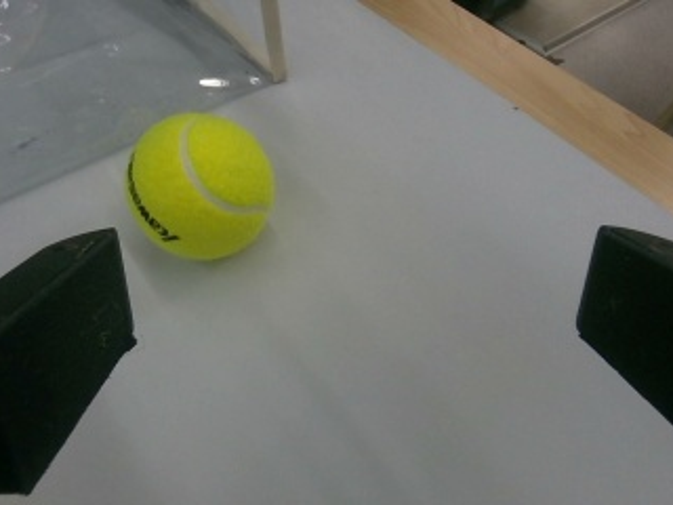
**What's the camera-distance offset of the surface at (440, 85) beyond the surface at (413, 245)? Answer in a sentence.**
The additional distance from the camera to the surface at (440, 85), beyond the surface at (413, 245), is 7.5 centimetres.

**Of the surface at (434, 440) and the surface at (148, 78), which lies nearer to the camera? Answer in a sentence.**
Of the two, the surface at (434, 440) and the surface at (148, 78), the one nearest the camera is the surface at (434, 440).

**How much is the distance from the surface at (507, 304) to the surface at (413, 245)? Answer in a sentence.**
A string stretched from the surface at (507, 304) to the surface at (413, 245) would measure 5.5 centimetres.

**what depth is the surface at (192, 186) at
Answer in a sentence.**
The distance from the camera to the surface at (192, 186) comes out to 18.1 centimetres.

